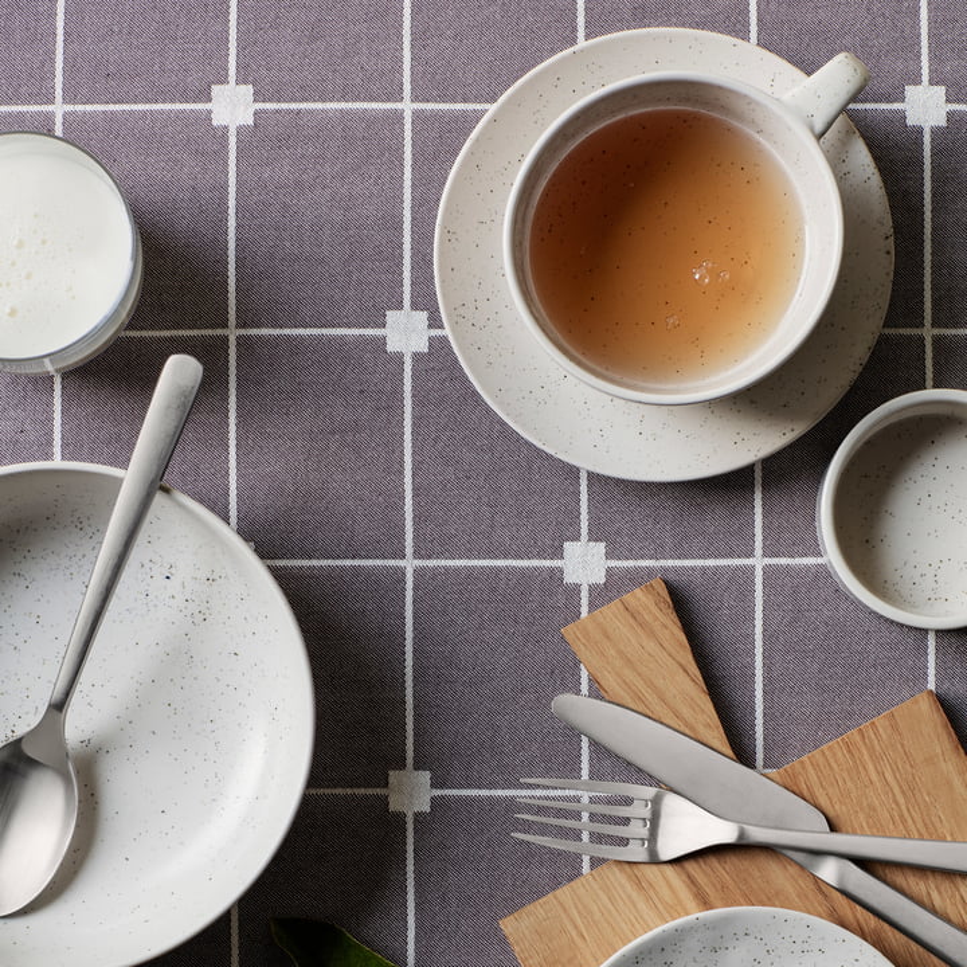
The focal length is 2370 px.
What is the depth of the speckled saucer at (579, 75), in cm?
78.7
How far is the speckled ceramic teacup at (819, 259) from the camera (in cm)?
76.5
